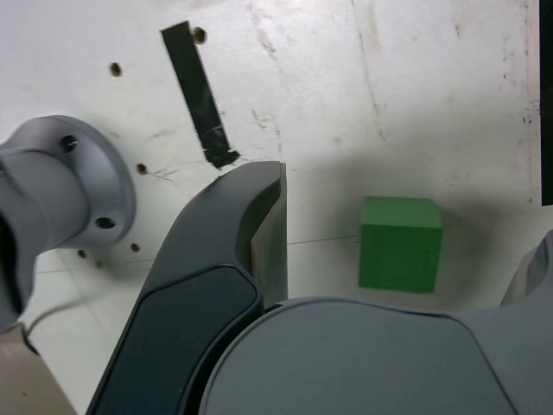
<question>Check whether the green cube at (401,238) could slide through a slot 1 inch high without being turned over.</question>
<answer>no</answer>
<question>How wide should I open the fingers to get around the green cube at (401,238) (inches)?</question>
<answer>1.6 inches</answer>
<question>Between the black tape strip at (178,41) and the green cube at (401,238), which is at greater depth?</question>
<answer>the black tape strip</answer>
